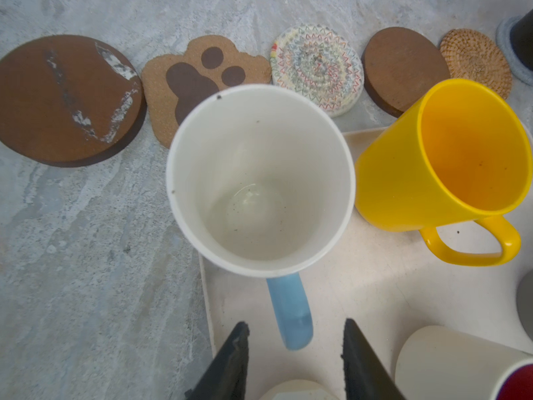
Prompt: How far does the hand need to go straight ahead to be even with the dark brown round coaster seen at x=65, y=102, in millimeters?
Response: roughly 137 mm

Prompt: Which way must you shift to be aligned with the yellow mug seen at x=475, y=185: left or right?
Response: right

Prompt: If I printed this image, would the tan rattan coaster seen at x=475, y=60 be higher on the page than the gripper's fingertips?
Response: yes

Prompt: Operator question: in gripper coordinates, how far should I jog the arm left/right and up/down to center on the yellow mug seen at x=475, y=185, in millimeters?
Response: right: 136 mm, up: 27 mm

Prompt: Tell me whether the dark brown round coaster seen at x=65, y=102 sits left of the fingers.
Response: yes

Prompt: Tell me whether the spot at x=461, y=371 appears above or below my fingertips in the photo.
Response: below

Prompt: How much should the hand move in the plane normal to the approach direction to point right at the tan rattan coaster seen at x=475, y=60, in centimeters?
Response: right: 24.0 cm, up: 11.4 cm

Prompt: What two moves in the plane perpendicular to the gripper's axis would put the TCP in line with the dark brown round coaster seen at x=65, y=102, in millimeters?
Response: left: 180 mm, up: 76 mm

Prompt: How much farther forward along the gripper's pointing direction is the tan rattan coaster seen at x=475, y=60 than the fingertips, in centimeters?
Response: roughly 27.1 cm

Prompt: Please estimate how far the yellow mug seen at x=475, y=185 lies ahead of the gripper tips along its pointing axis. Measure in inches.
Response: roughly 3.5 in

